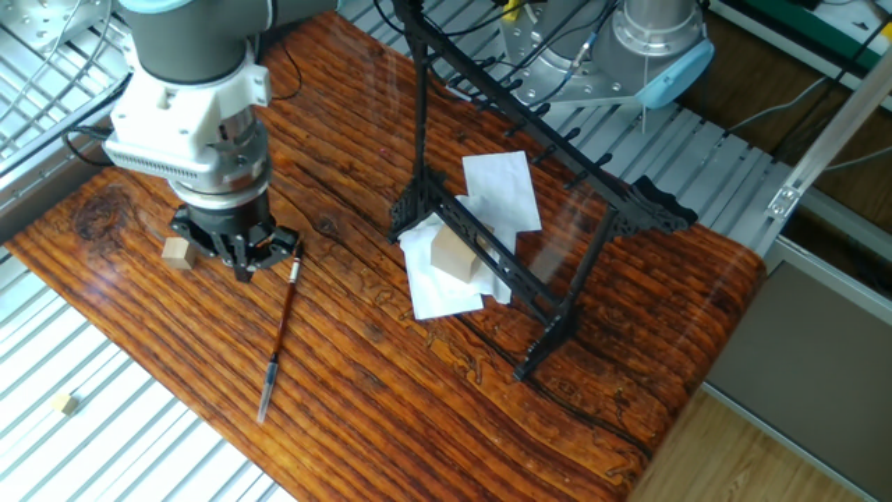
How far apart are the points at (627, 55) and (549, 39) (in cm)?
17.3
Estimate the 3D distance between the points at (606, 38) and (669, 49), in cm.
10.3
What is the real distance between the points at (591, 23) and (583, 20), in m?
0.01
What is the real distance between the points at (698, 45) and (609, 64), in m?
0.12
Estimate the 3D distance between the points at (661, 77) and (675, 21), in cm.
8.6
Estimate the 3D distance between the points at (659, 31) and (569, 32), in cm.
17.7
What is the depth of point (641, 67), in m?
0.86
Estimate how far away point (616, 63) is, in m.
0.89
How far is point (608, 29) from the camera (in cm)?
89.2
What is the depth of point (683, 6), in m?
0.76
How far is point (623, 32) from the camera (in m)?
0.84
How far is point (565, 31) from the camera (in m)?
0.95
